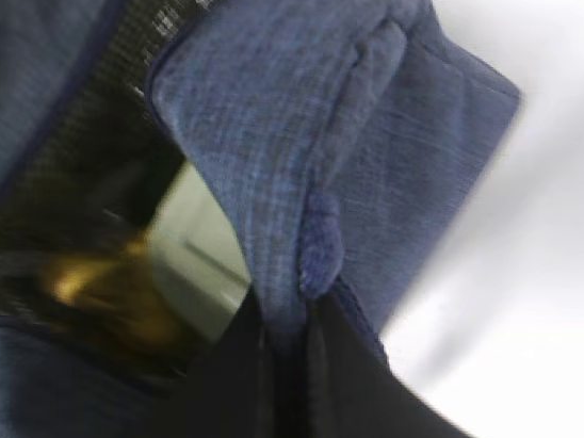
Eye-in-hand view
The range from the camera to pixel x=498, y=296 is 10.8 in.
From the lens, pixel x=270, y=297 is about 4.0 in away.
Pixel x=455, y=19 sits 11.4 in from the camera.
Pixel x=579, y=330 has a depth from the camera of 10.3 in.
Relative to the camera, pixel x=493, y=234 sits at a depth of 10.9 in.
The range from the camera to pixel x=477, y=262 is 10.9 in.
